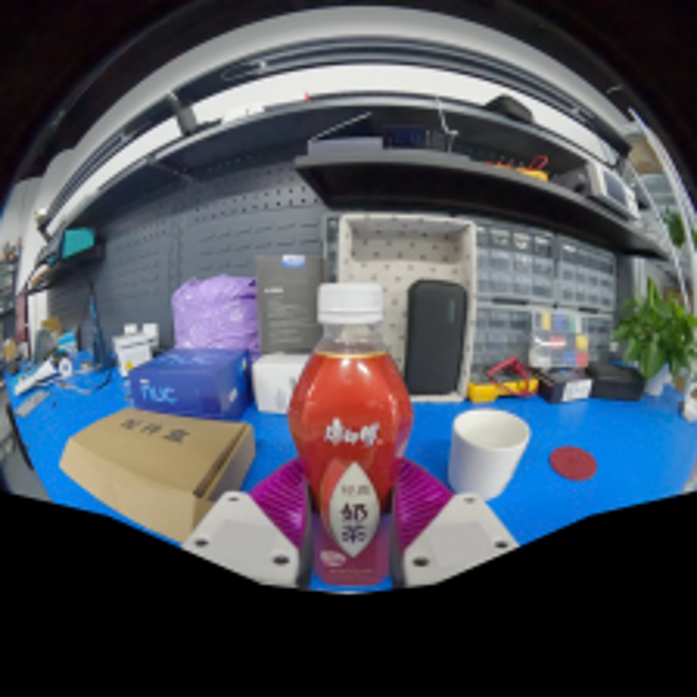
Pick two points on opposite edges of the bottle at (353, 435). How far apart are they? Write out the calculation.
Physical span ≈ 4.4 cm
Edge pixels: (294, 435), (406, 435)
Span in pixels = 406 - 294 = 112 px
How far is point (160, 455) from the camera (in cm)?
22.7
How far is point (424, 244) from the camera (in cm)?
51.5
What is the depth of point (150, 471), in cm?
19.6
